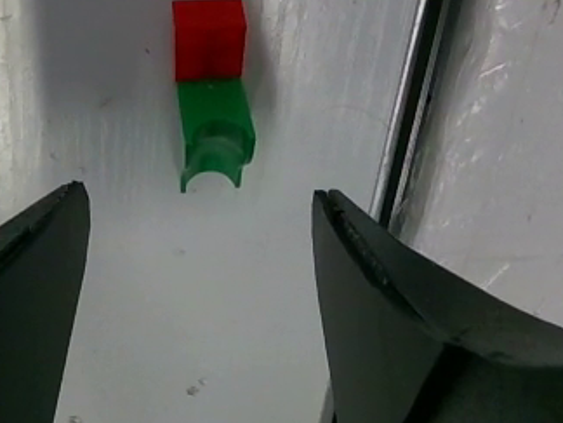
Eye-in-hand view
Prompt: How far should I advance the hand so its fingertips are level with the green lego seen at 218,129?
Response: 0.6 inches more.

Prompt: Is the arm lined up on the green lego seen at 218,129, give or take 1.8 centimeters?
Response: yep

